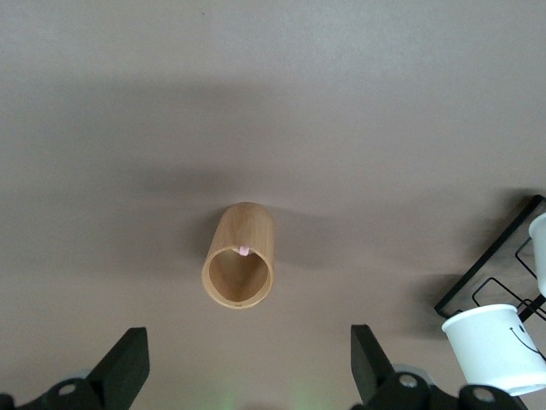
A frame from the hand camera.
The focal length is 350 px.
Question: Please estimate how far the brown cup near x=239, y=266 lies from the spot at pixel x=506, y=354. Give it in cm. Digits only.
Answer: 33.2

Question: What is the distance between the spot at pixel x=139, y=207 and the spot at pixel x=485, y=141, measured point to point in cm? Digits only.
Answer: 47.2

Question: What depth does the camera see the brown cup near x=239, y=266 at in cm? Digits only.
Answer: 46.4

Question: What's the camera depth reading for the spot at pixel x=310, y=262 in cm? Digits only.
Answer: 51.5

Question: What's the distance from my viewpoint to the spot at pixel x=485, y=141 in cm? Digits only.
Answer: 44.0

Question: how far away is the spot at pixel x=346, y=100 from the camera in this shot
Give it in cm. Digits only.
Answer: 42.4

